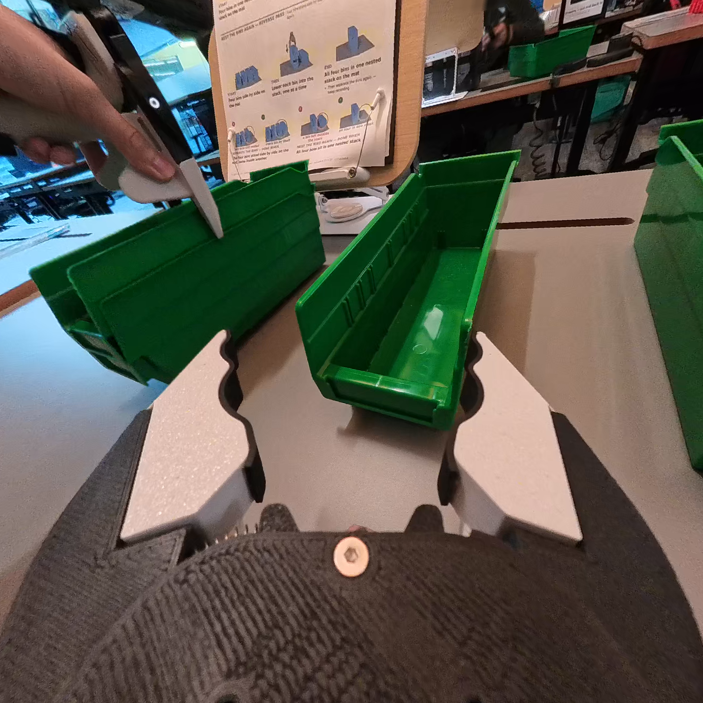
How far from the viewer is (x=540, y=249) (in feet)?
1.14

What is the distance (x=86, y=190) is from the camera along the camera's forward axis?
295.6 cm

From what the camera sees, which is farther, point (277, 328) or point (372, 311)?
point (277, 328)

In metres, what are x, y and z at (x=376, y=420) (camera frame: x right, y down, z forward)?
(0.020, 0.054, 0.232)

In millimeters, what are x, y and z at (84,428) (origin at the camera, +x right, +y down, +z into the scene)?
(-271, 78, 300)

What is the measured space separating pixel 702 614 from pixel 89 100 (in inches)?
16.96

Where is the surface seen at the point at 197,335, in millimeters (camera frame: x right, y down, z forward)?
(-150, -15, 286)

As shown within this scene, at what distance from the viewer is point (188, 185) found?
24.2 cm

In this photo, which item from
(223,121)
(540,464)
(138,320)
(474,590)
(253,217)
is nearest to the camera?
(474,590)

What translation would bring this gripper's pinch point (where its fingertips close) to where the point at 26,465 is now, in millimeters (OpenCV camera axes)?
(-310, 123, 129)

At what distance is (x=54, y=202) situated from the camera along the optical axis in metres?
3.65

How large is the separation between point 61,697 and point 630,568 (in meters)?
0.09

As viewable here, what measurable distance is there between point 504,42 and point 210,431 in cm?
210.6

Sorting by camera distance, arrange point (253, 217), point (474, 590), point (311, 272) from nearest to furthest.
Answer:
point (474, 590) → point (253, 217) → point (311, 272)

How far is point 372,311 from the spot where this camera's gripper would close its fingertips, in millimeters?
116

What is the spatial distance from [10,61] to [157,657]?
0.30 meters

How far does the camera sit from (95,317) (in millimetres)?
215

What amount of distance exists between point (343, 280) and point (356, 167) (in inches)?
9.57

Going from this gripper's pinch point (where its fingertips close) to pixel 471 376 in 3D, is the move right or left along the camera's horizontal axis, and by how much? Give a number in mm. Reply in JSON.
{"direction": "right", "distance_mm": 40}

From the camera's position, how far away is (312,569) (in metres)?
0.05

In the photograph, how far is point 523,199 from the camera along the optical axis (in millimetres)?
451

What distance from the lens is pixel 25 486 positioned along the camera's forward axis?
0.26m

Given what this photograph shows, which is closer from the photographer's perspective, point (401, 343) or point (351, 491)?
point (351, 491)

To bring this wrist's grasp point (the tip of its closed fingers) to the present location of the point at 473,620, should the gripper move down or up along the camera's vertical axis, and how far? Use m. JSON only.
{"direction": "down", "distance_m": 0.054}

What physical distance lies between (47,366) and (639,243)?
72.7 cm

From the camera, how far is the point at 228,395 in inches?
3.78

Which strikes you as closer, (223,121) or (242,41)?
(242,41)
